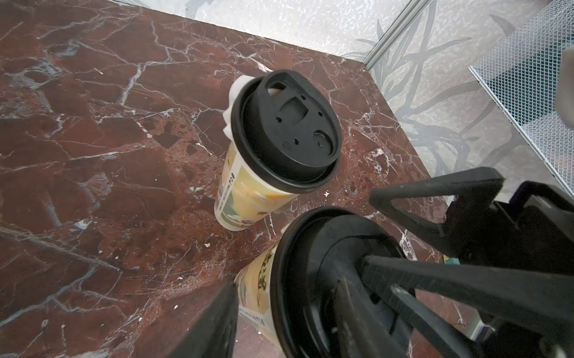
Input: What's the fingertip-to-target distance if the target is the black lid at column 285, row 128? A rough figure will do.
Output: 0.09 m
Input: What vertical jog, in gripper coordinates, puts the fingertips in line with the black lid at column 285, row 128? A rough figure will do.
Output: 0.06 m up
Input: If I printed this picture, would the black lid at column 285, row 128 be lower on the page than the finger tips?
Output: no
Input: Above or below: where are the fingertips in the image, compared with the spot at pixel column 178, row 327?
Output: above
